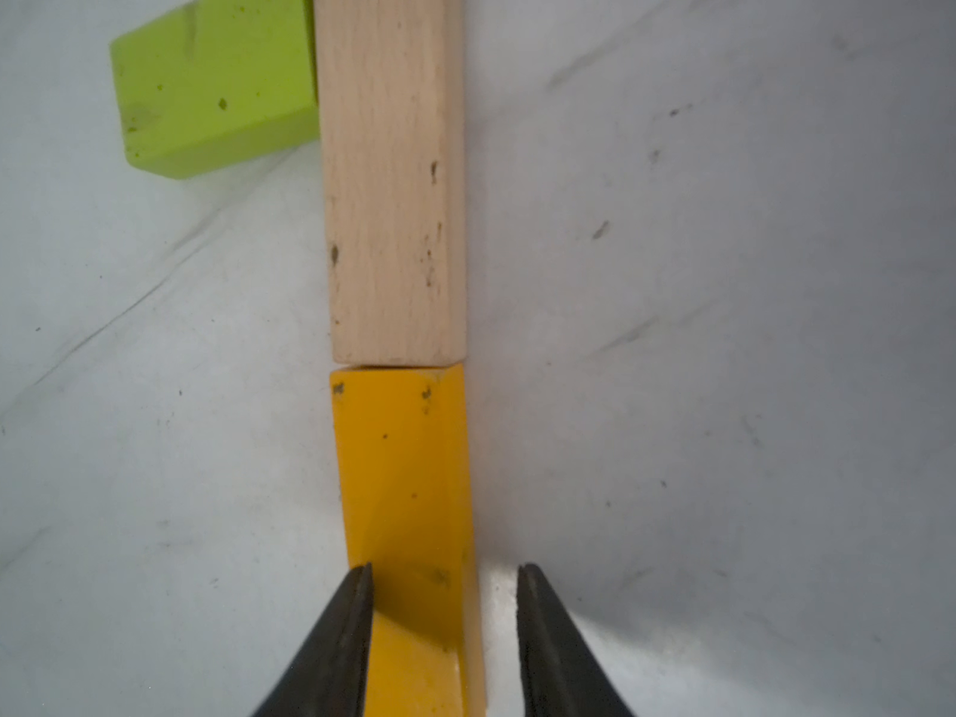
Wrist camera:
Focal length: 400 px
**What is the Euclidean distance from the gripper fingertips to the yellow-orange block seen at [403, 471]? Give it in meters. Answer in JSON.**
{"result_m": 0.032}

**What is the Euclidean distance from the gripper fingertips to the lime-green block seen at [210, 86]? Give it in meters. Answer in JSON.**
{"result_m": 0.121}

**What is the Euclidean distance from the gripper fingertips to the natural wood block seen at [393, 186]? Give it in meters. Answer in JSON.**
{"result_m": 0.085}

